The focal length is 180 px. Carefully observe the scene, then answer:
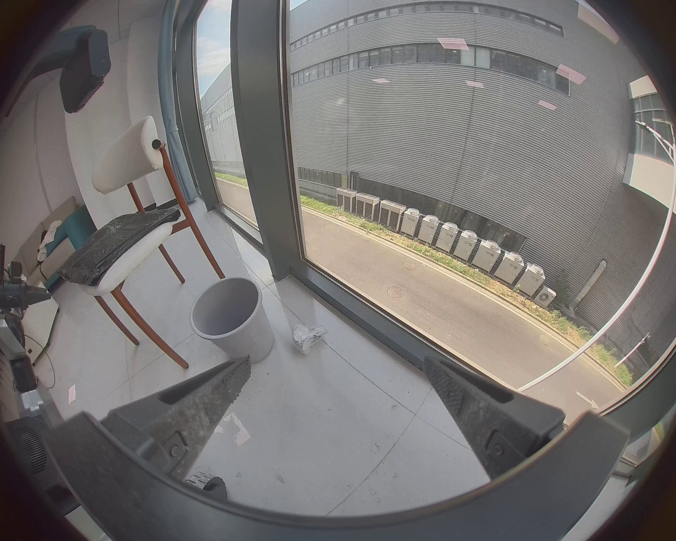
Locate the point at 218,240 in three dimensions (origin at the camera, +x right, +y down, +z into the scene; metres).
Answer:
(-0.859, -0.218, 1.185)

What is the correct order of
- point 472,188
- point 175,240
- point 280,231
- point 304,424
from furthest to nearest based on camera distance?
point 175,240
point 280,231
point 304,424
point 472,188

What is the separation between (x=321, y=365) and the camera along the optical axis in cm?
56.9

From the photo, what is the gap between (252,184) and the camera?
57.0 cm

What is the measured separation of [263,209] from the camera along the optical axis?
2.081 ft

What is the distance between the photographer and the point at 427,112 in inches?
10.98

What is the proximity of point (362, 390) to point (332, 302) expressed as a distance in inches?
13.85

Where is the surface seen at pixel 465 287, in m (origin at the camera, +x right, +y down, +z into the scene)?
(0.340, 0.045, 0.419)

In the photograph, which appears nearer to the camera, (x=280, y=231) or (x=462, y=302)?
(x=462, y=302)

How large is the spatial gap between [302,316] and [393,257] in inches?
16.73

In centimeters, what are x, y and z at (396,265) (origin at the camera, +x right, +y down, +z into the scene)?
(18.2, -1.5, 54.0)

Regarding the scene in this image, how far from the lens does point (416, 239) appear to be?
457 mm

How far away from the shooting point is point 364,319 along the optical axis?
0.642m

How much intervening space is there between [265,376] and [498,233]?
0.759m

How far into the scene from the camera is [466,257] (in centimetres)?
38.5

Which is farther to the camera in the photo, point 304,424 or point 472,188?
point 304,424

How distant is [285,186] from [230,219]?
3.167ft

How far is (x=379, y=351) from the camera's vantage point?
602mm

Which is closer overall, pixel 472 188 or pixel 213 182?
pixel 472 188

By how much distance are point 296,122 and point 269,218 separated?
362 mm

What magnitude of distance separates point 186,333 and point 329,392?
649 millimetres

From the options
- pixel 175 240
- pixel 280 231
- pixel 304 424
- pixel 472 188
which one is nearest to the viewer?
pixel 472 188

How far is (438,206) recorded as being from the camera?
37.5cm
